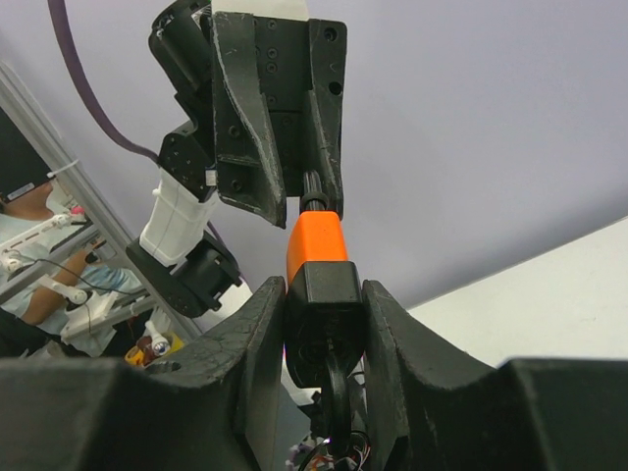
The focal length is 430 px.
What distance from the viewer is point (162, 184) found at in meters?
0.435

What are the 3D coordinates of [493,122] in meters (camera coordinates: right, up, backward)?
(0.320, 0.203, -0.746)

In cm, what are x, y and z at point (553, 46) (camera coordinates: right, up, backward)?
(40.3, 31.8, -69.2)

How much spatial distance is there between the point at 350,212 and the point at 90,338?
1103 millimetres

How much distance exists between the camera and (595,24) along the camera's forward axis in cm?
68.1

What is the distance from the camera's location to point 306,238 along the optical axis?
0.137 metres

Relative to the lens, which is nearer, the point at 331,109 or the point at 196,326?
the point at 331,109

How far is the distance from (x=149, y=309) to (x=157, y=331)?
292 mm

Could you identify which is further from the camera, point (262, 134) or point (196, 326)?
point (196, 326)

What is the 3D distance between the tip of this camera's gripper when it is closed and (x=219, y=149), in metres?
0.121

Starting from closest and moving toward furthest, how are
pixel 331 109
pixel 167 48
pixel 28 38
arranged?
pixel 331 109 → pixel 167 48 → pixel 28 38

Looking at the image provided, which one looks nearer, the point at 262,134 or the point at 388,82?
the point at 262,134

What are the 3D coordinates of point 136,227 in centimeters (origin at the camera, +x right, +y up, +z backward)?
(-31.8, 1.5, -77.9)

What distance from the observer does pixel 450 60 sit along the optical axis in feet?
2.263

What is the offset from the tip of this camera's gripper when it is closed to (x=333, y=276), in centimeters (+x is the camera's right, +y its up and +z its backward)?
(0.2, 0.6, 2.6)

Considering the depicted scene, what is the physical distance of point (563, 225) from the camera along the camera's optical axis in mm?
862

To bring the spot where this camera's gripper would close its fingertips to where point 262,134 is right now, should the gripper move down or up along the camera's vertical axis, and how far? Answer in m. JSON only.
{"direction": "up", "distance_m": 0.064}

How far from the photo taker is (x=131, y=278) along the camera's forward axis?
1.411 m

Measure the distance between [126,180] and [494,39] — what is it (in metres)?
0.657

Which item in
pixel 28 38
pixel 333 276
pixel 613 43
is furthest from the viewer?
pixel 613 43

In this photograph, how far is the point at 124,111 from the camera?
0.685 m

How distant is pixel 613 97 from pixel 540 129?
14.2cm

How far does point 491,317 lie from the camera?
0.767m

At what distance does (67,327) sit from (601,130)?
154.1 centimetres

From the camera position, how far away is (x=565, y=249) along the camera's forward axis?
822 millimetres

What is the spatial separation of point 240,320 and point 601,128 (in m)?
0.896

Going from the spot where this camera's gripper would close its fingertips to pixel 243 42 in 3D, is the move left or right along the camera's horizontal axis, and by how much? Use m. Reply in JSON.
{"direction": "left", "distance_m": 0.039}
